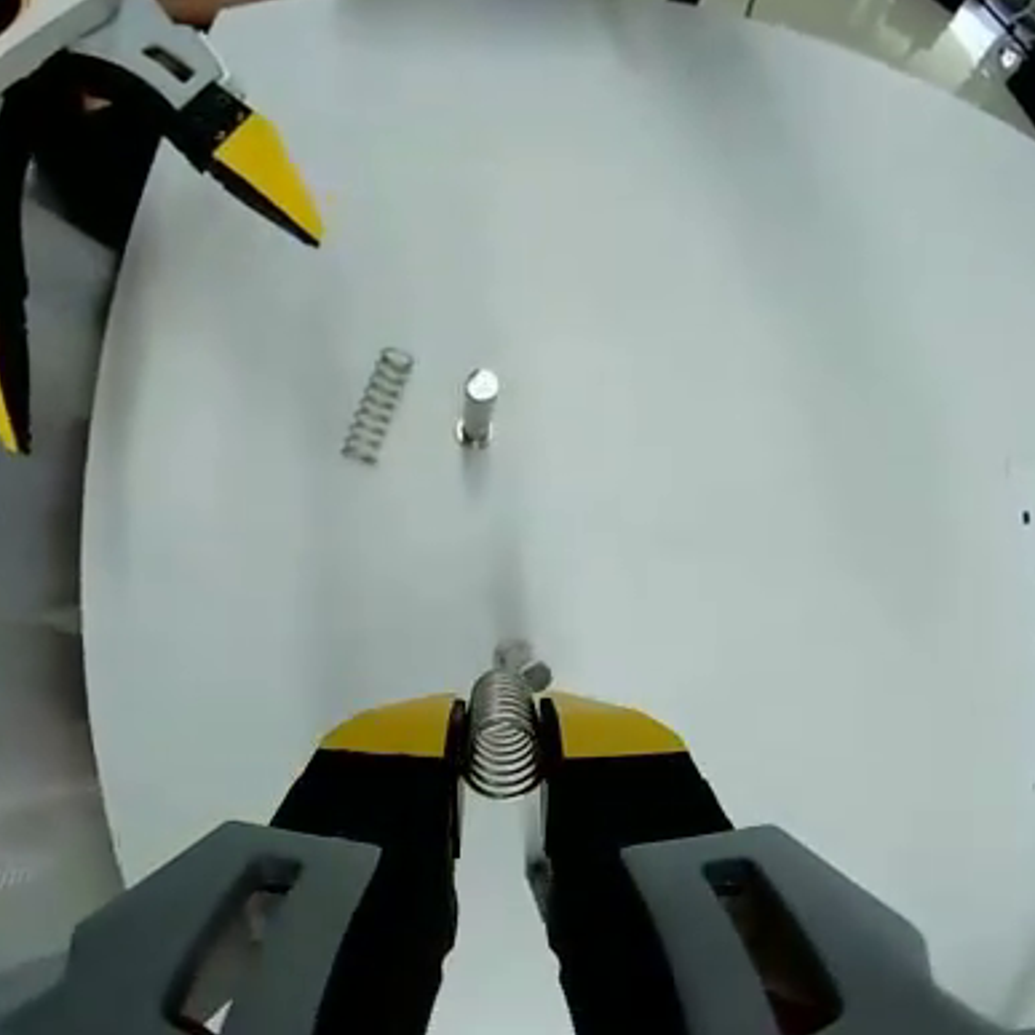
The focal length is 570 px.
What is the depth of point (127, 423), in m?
0.244
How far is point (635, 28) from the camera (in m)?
0.359
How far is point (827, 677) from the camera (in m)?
0.230
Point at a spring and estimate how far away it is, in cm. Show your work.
Pixel: (373, 410)
Edges: (356, 461), (399, 349)
Size in pixels = sqrt((399 - 356)^2 + (461 - 349)^2) = 120 px
Actual size: about 5.6 cm
Depth = focal length * actual size / size in pixels = 570 * 5.6 / 120 = 26.6 cm
